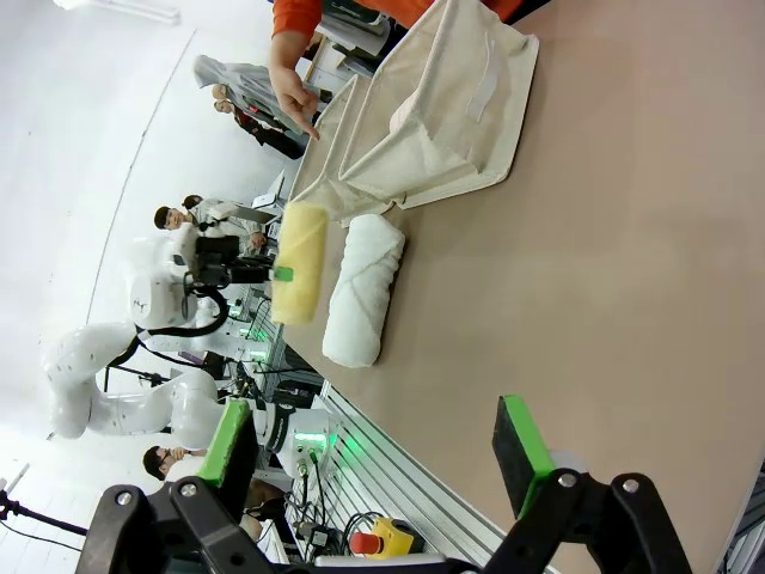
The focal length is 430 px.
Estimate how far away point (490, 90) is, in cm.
43.3
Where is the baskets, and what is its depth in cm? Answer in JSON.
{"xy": [441, 107], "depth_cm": 41.0}
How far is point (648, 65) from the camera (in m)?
0.294
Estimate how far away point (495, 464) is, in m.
0.350
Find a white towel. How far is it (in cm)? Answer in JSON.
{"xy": [366, 293], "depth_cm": 59.2}
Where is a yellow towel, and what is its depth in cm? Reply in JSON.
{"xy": [298, 263], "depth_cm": 72.8}
